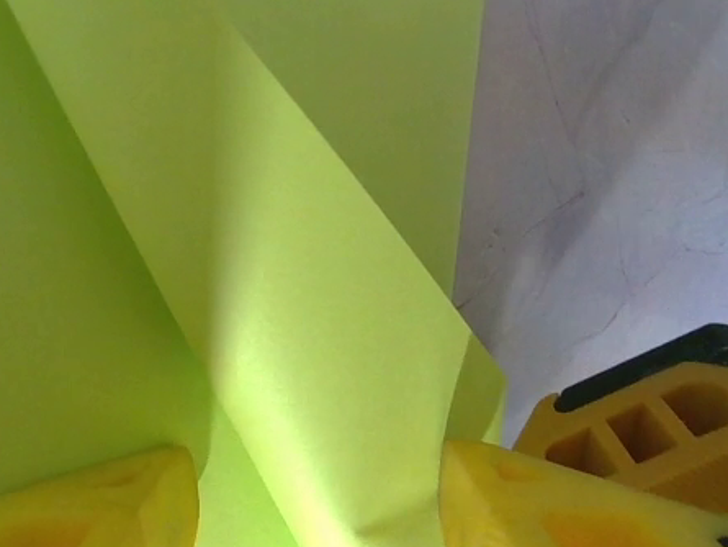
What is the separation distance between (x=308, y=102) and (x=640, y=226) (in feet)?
0.432

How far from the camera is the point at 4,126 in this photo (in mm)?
60

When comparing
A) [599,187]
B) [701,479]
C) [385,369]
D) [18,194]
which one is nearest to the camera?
[18,194]

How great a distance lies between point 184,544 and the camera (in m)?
0.089

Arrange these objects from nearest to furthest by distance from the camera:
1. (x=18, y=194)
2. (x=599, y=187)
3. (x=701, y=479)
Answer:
1. (x=18, y=194)
2. (x=701, y=479)
3. (x=599, y=187)

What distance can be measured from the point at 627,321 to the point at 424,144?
0.124 m

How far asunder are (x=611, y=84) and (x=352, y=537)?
11.4 centimetres

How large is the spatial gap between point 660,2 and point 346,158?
0.341ft

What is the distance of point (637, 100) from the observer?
0.161m

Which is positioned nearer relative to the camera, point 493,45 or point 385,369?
point 385,369

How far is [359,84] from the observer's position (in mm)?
93

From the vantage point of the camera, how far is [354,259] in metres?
0.077

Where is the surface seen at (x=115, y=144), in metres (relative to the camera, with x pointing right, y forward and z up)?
(-0.026, 0.063, 0.013)

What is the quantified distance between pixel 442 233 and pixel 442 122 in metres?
0.021

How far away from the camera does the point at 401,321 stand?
0.271 ft

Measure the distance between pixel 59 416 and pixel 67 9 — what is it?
0.047 m

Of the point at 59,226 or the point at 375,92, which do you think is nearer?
the point at 59,226

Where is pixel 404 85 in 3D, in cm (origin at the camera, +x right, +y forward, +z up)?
(0.6, 10.0, 2.9)

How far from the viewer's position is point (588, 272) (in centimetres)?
17.2

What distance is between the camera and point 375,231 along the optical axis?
7.7 cm

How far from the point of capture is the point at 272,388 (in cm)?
8.0

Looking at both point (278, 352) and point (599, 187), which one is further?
point (599, 187)

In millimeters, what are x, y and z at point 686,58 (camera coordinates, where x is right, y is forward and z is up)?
(86, 175, 58)
